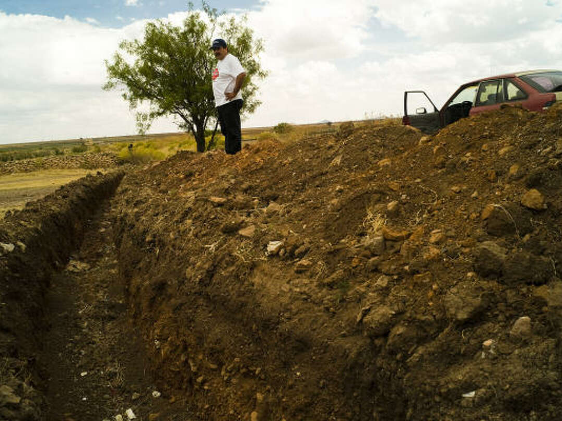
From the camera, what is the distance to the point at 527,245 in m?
2.67

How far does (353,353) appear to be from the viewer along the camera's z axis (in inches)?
104

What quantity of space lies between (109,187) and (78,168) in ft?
42.6

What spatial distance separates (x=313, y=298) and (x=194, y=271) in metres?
1.60

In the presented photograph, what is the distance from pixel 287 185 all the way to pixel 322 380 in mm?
3014

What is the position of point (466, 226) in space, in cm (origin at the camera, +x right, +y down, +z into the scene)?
(129, 11, 307)

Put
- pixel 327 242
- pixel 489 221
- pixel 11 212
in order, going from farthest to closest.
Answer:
pixel 11 212
pixel 327 242
pixel 489 221

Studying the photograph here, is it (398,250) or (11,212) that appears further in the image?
(11,212)

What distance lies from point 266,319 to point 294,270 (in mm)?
440

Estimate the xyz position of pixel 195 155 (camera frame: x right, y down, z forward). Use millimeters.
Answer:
(-1937, -1245, 10078)

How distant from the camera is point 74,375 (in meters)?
4.45

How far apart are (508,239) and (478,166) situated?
1.16m

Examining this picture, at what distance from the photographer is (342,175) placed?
5.01m

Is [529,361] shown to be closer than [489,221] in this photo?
Yes

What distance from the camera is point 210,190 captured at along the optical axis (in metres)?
5.82

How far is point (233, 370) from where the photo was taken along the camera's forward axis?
3459 millimetres

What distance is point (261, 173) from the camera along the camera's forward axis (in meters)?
6.23

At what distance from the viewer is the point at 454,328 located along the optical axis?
240 cm

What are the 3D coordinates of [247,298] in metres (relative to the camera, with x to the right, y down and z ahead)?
(-0.27, 0.71, 3.56)

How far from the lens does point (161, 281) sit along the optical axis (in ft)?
15.9

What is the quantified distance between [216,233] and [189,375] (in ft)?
4.56

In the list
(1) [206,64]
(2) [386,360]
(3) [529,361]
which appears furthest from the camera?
(1) [206,64]
